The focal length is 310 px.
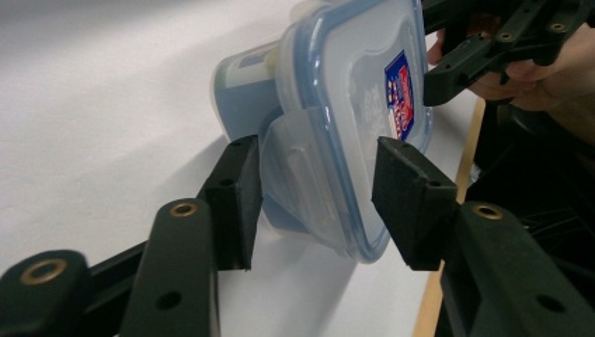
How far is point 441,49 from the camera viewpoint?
22.5 centimetres

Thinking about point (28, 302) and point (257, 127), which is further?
point (257, 127)

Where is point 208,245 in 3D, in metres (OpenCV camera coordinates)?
(-0.019, 0.016, 0.063)

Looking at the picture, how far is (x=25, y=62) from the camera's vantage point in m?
0.121

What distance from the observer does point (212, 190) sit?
3.06 inches

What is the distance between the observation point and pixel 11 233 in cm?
9.5

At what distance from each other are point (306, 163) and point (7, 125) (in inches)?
4.22

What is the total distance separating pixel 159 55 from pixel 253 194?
10.7 cm

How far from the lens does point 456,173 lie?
0.262m

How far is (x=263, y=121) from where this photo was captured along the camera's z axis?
4.31 inches

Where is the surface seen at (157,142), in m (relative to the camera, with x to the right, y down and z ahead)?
(-0.061, -0.012, 0.134)

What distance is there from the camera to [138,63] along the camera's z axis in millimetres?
147

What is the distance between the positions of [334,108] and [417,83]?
0.319 feet

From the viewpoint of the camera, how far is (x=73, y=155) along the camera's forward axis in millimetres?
114

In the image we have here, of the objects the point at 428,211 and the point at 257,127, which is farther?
the point at 257,127

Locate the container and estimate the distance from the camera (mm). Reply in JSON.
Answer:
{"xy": [337, 132], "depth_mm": 94}

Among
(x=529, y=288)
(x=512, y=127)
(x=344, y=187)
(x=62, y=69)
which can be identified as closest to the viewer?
(x=529, y=288)

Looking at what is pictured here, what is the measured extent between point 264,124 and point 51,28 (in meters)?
0.108
